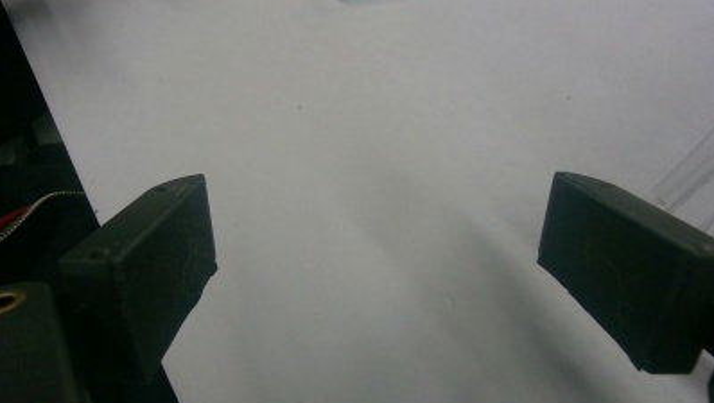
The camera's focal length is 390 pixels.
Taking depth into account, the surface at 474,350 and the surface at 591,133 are 8.7 cm apart.
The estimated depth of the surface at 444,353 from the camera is 12.8 cm.
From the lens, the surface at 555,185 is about 9.5 cm away.
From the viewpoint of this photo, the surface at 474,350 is 12.5 cm away.
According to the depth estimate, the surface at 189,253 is 8.4 cm from the camera.
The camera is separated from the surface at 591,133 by 14.0 cm.
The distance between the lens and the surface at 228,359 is 14.8 cm.
